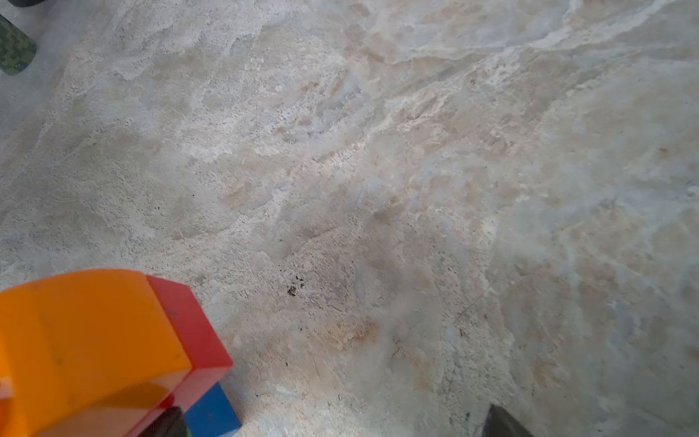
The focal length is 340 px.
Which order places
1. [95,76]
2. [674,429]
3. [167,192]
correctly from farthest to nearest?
[95,76], [167,192], [674,429]

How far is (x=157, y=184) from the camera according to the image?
23.6cm

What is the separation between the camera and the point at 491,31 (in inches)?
8.54

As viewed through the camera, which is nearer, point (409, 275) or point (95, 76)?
point (409, 275)

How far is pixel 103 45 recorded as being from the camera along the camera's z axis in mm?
302

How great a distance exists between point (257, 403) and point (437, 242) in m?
0.124

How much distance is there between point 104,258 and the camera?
22.5 cm

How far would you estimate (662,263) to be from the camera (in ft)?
0.521

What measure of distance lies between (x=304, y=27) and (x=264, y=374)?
223 millimetres

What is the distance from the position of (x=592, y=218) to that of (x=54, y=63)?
1.455 ft

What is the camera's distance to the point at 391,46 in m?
0.230

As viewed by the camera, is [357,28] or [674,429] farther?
[357,28]

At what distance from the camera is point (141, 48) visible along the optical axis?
0.945 ft

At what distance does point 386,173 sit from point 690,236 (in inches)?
5.52

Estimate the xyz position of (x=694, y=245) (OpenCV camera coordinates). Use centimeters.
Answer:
(15.1, 1.1, 15.9)

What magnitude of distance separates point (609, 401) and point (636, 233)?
2.82 inches

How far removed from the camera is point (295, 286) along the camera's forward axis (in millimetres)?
190

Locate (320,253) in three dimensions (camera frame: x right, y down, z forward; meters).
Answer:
(-0.017, 0.019, 0.194)

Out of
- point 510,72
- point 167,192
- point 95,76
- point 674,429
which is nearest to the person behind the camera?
point 674,429

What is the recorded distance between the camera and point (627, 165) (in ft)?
0.575

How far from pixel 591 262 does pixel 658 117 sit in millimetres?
79

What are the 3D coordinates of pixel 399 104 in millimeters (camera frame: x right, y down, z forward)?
(30, -65, 214)

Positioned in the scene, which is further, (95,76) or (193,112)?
(95,76)
